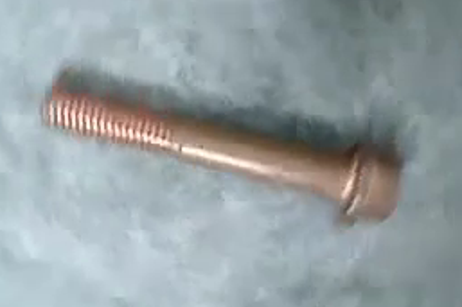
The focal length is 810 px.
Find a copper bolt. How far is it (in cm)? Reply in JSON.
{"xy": [356, 178], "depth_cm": 17.9}
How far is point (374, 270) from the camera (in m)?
0.192
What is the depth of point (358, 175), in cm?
17.8
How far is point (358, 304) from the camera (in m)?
0.196
